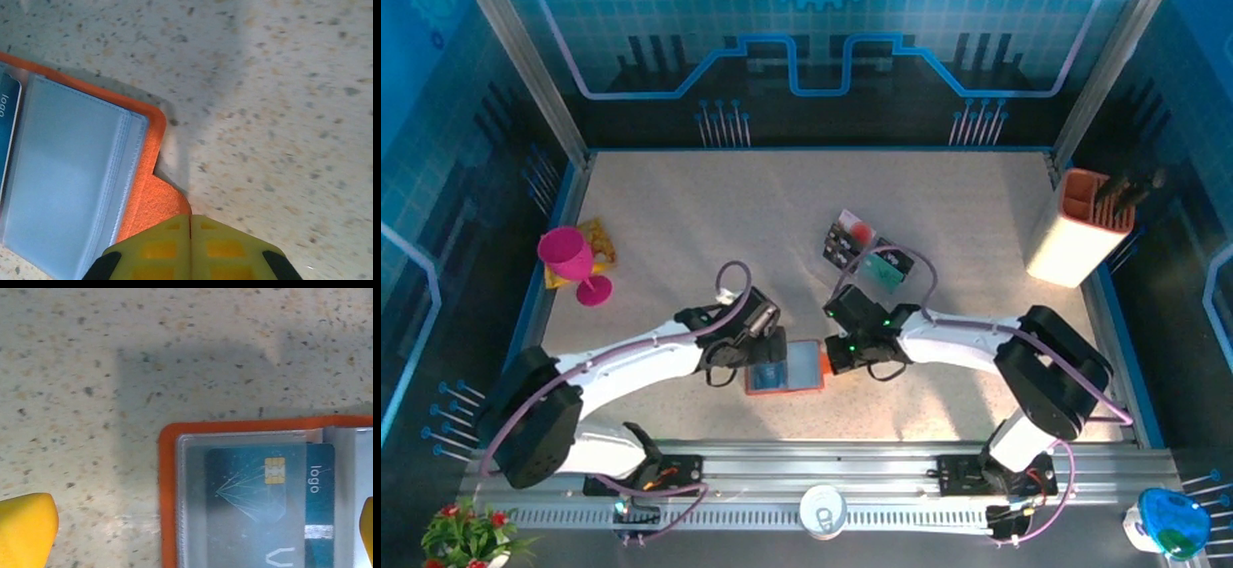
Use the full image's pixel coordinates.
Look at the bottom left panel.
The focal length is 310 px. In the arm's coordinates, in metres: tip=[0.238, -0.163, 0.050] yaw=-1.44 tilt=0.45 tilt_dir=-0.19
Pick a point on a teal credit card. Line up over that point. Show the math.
Teal credit card: at (267, 514)
Spot straight below the gripper: (195, 478)
Error right in the picture: about 0.028 m
Error up in the picture: about -0.015 m
Picture right, in the arm's axes = (cos(yaw), sin(yaw)) = (cos(-1.44), sin(-1.44)) = (0.130, -0.991)
Picture up, in the arm's axes = (-sin(yaw), cos(yaw)) = (0.991, 0.130)
Move = error right * picture right + error up * picture up = 0.028 * (0.130, -0.991) + (-0.015) * (0.991, 0.130) = (-0.011, -0.030) m
New position = tip + move = (0.238, -0.163) + (-0.011, -0.030) = (0.227, -0.193) m
Length of the move = sqrt((-0.011)^2 + (-0.030)^2) = 0.032 m
Lined up already (within 0.02 m)? 0.032 >= 0.02, so no
